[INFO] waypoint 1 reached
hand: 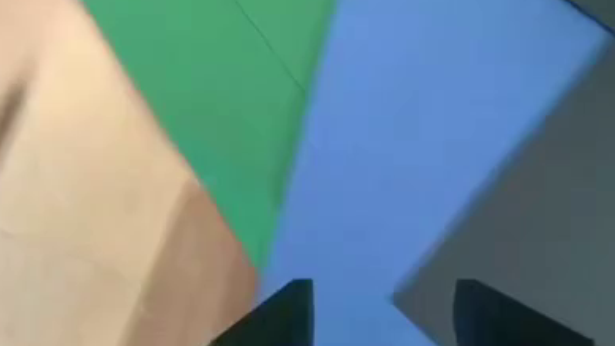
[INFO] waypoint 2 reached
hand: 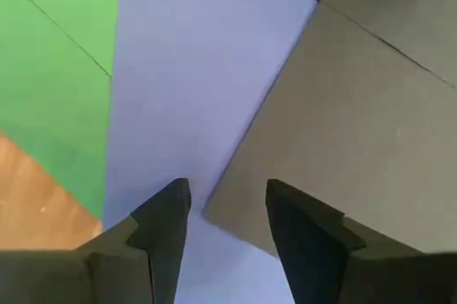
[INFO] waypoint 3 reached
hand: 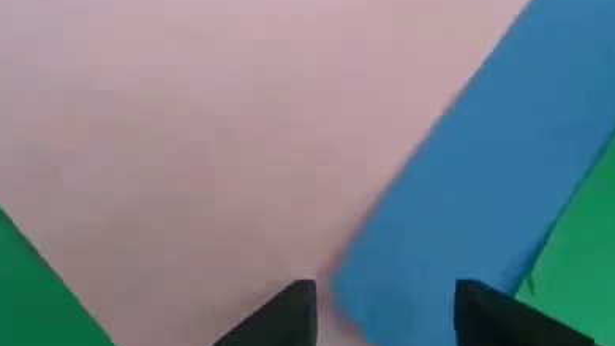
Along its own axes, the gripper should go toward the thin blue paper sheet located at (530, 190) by 4.2 centimeters to the right and 1.4 centimeters up.
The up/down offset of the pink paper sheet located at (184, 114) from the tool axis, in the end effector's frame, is 4.0 centimeters up.
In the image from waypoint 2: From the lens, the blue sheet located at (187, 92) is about 10.8 centimeters away.
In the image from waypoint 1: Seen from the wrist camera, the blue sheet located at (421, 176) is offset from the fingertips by 1.3 centimeters to the right.
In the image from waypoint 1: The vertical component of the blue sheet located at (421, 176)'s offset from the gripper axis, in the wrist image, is 1.7 centimeters up.
